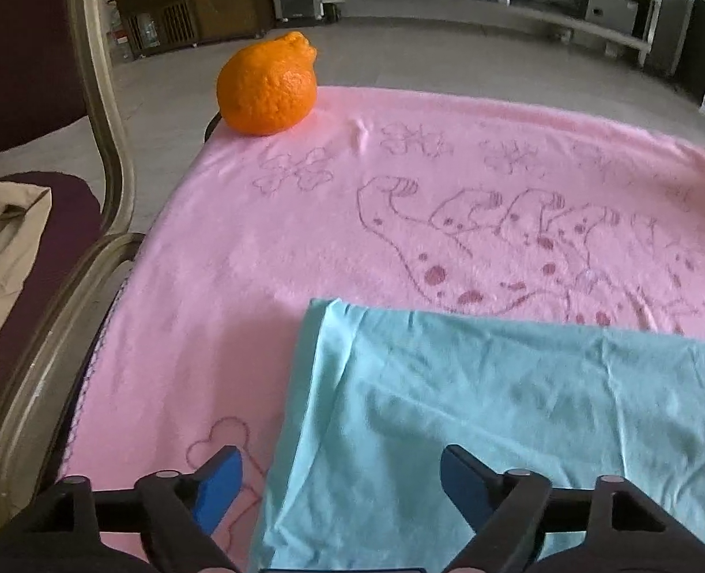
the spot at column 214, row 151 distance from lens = 39cm
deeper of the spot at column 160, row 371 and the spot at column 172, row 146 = The spot at column 172, row 146
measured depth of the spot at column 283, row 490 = 17cm
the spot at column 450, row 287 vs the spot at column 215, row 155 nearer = The spot at column 450, row 287
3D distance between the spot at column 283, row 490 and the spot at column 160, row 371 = 11cm
